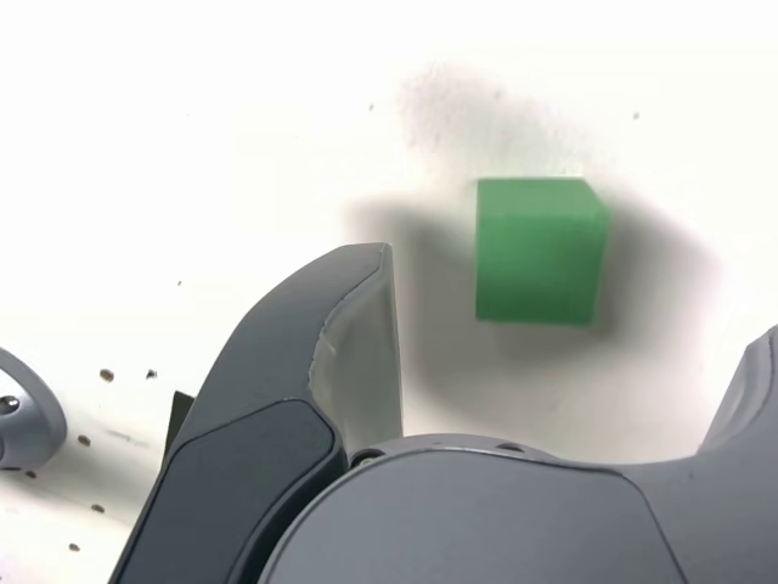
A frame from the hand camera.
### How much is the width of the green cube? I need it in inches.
Looks like 1.6 inches.

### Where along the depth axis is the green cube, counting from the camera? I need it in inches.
6.0 inches or so.

